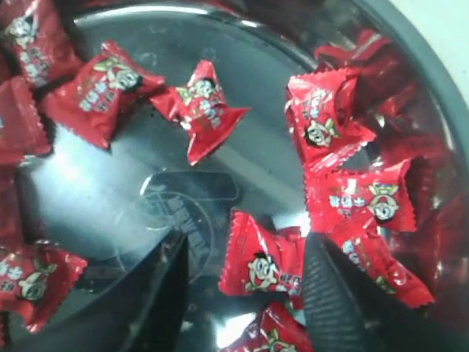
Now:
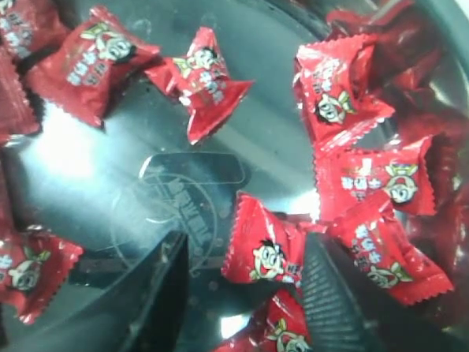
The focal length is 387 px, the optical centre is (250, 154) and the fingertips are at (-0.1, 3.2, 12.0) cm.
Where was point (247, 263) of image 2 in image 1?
[242, 276]
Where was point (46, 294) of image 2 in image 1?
[52, 305]
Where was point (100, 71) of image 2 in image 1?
[109, 99]
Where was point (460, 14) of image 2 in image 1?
[430, 51]
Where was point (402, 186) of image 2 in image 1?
[384, 204]
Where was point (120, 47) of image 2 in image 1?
[128, 78]
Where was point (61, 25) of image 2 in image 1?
[76, 58]
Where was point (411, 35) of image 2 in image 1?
[391, 68]
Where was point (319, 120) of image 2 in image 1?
[308, 143]
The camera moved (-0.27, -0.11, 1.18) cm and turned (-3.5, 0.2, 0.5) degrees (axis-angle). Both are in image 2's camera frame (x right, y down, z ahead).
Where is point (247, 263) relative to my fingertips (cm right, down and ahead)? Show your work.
In image 1: (242, 276)
Lens distortion: small, but the shift is too small to rely on once the turn is undone
Estimated depth ≈ 13.2 cm
Right of the camera = (x - centre x) · depth / focal length = (247 - 250) · 13.2 / 387 = -0.1 cm
Down from the camera = (y - centre y) · depth / focal length = (263 - 154) · 13.2 / 387 = 3.7 cm
Offset = (right, down, depth) - fingertips = (-0.1, 3.7, 13.2) - (-0.1, 3.2, 12.0) = (0.0, 0.5, 1.2) cm
Is that point where the fingertips would close? maybe
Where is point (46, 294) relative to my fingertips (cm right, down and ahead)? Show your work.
In image 1: (52, 305)
Lens distortion: small
Corrected for the turn = (52, 305) rotated by (3.5, -0.2, -0.5) degrees = (56, 280)
Disparity in y = 280 - 294 = -14 px
Pixels from centre = 280 - 154 = 126 px
Depth = (focal length · move down - pixels from centre · move ahead) / disparity = (387 · (-0.11) - 126 · 1.18) / (-14) = (-42.57 - 148.68) / (-14) = -191.25 / (-14) = 13.7 cm
Right of the camera = (x - centre x) · depth / focal length = (46 - 250) · 13.7 / 387 = -7.2 cm
Down from the camera = (y - centre y) · depth / focal length = (294 - 154) · 13.7 / 387 = 5.0 cm
Offset = (right, down, depth) - fingertips = (-7.2, 5.0, 13.7) - (-0.1, 3.2, 12.0) = (-7.1, 1.8, 1.7) cm
Is that point where the fingertips would close? no
